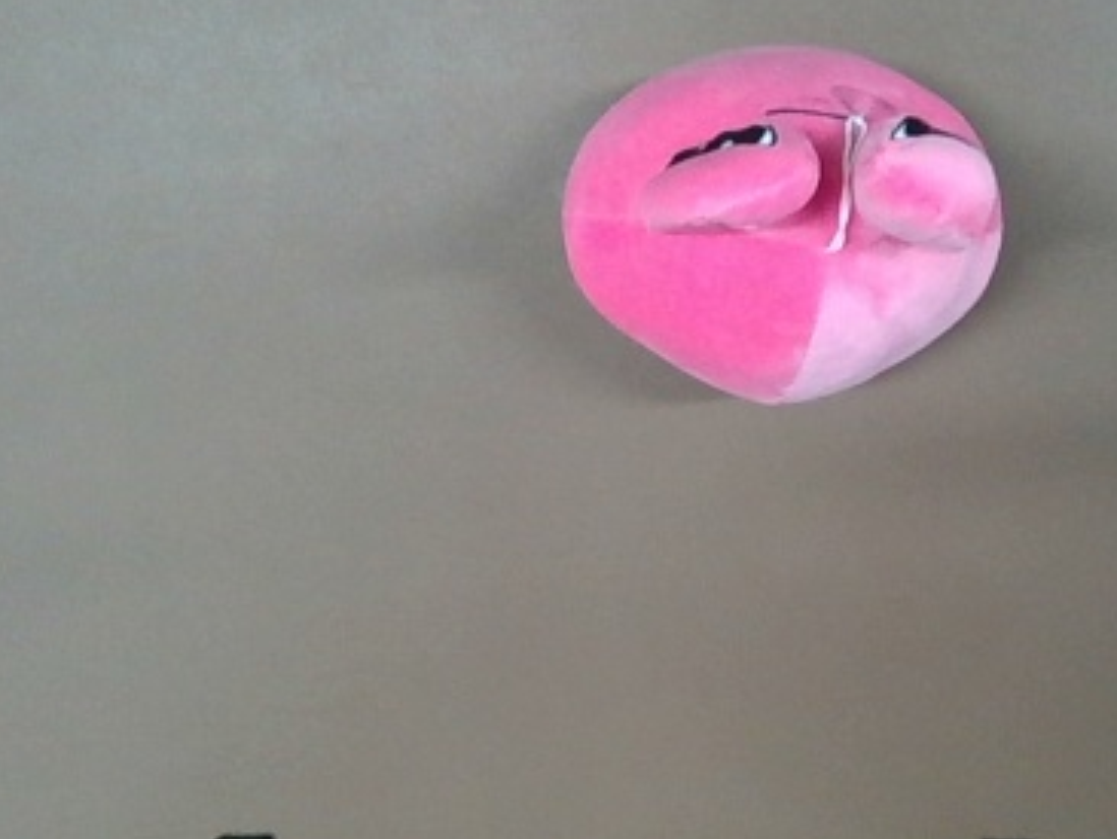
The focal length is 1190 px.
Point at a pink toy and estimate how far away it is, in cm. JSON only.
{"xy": [779, 212], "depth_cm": 41.1}
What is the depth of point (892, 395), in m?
0.60
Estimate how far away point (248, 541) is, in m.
0.64
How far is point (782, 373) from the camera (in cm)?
48.1
